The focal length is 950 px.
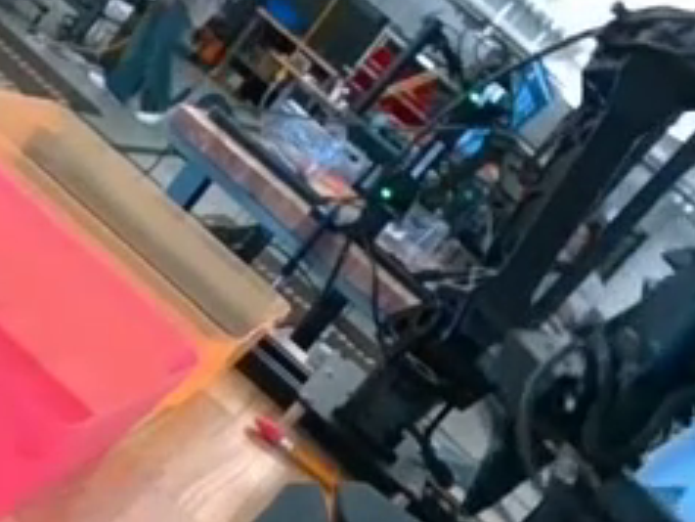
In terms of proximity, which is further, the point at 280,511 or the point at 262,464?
the point at 262,464

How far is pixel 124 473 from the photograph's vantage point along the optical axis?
483 millimetres

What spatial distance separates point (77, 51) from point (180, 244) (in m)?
5.052

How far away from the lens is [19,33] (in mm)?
5128

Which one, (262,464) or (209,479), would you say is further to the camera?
(262,464)

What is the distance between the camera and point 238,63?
496.0 cm

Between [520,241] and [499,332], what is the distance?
0.071 metres

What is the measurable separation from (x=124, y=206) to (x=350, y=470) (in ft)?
0.921

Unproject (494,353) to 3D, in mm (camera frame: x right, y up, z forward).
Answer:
(111, -73, 746)

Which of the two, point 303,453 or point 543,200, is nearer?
point 303,453

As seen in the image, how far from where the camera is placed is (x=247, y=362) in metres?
0.755

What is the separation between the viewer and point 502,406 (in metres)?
0.735

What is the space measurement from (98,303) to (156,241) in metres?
0.256

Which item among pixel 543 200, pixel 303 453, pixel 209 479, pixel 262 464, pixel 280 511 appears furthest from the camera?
pixel 543 200

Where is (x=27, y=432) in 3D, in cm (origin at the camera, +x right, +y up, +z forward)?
(-11.8, -6.3, 33.8)

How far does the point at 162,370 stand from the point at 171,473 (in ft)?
0.195

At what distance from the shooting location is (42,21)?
5484 mm

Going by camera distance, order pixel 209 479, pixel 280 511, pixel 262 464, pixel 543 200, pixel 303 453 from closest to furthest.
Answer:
pixel 280 511 < pixel 209 479 < pixel 262 464 < pixel 303 453 < pixel 543 200

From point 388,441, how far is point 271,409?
99 millimetres

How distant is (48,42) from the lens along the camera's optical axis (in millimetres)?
5380

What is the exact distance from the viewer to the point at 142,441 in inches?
20.86

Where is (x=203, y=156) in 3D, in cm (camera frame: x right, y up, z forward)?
(-28.0, 19.7, 184.5)

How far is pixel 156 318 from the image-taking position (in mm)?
515
